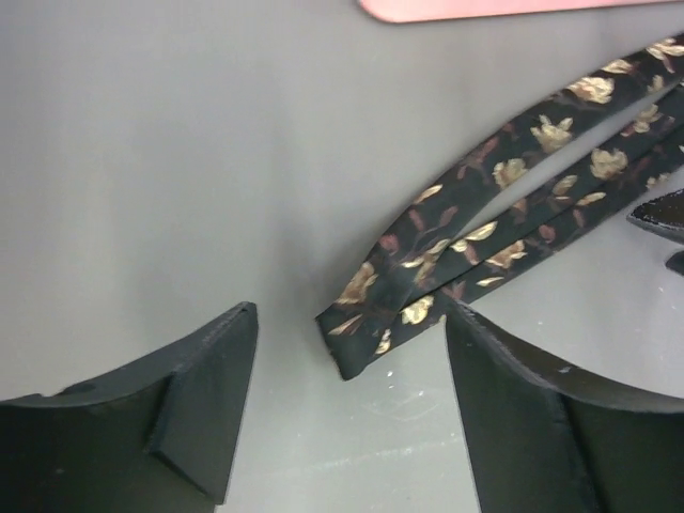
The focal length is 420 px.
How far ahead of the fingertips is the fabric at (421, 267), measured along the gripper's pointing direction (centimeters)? Estimated 5.6 centimeters.
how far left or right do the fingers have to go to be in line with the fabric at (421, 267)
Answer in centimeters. Should be 3.7 centimeters to the right.
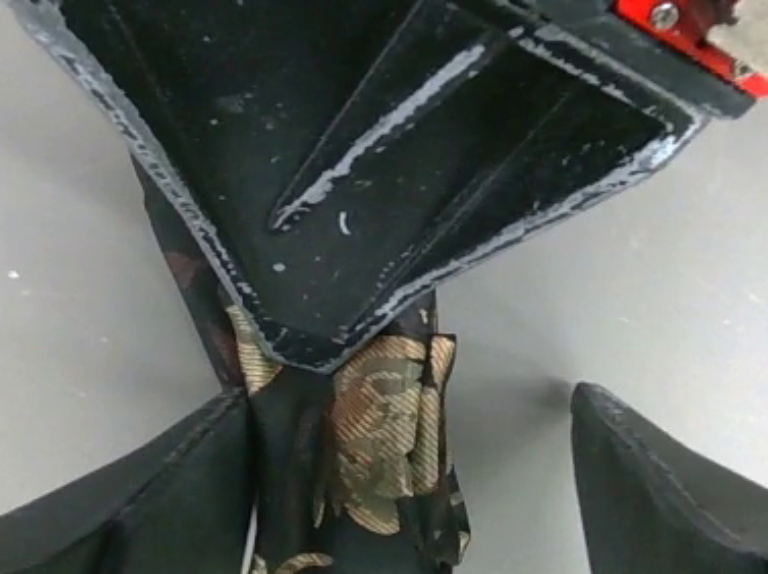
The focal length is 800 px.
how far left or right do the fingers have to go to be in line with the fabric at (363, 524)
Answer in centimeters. Should be 0.8 centimeters to the left.
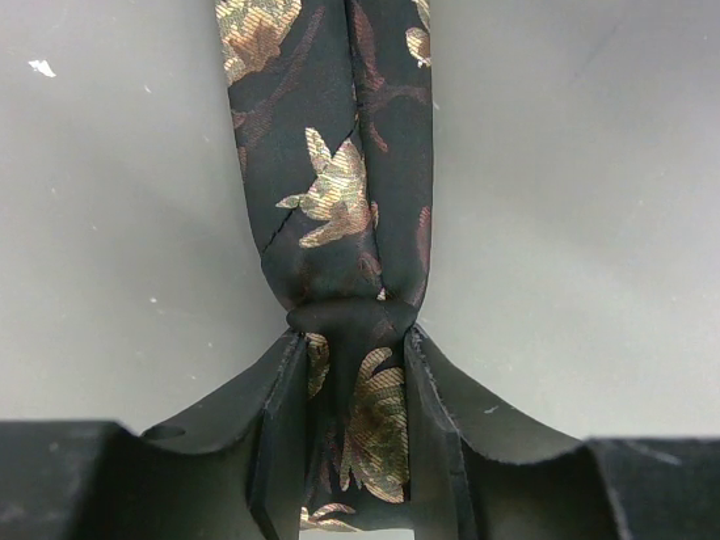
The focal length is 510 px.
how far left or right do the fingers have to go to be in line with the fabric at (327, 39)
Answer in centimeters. Should be 0.8 centimeters to the left.
